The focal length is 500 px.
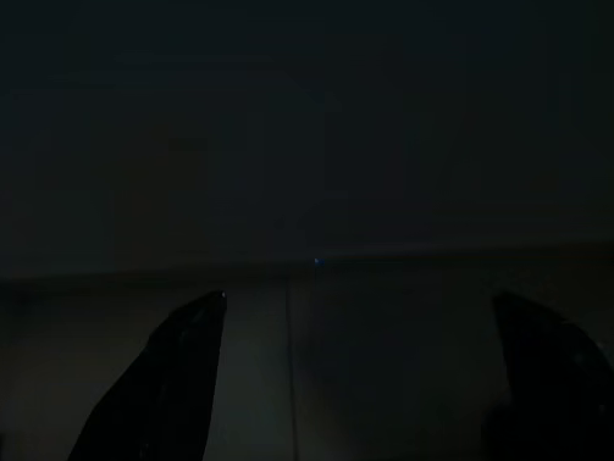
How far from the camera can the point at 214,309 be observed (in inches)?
4.08

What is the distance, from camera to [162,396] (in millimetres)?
75

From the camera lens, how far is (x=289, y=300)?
671 millimetres

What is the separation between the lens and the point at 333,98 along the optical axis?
32.1cm

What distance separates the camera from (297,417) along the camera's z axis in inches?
24.65

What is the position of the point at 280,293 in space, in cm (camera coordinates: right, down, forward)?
(-3.6, 8.5, 67.4)

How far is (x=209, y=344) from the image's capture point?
0.324 ft

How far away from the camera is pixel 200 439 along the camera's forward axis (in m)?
0.092

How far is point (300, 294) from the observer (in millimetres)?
674

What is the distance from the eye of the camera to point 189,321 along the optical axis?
92 millimetres
